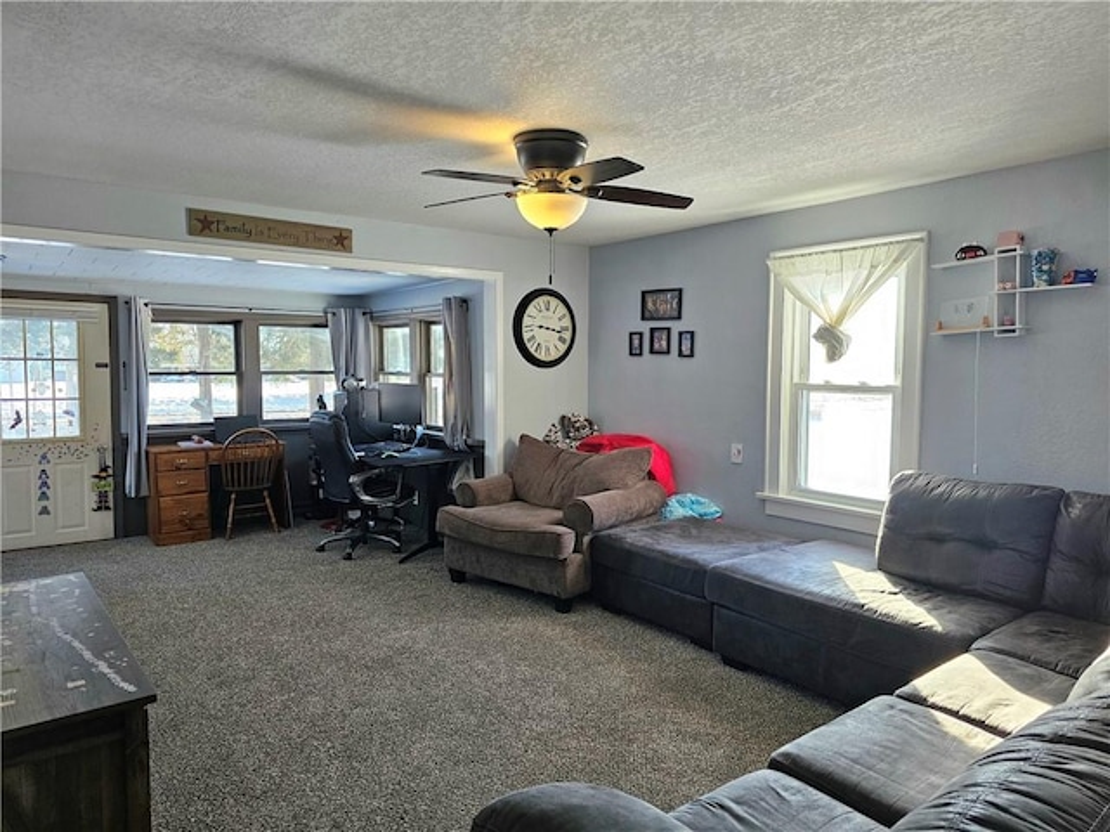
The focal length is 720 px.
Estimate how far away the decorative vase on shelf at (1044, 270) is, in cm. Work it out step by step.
Edge pixels: (1043, 248), (1043, 287)
True size ≈ 17.3 cm
Size in pixels = 287 − 248 = 39 px
Distance = focal length × true size ÷ size in pixels = 720 × 17.3 ÷ 39 = 319.4 cm
